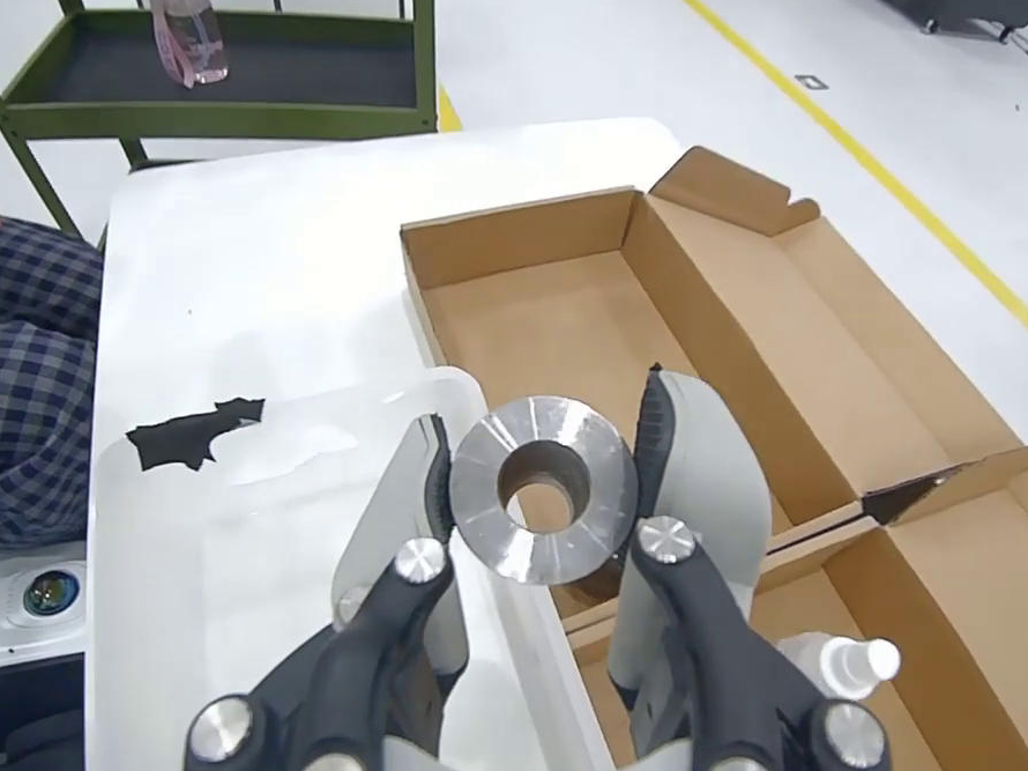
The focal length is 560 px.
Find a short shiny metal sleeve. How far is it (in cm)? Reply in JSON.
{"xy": [542, 438], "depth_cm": 12.0}
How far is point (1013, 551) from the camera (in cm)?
37.3
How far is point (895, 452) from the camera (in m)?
0.40
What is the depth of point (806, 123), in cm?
201.1
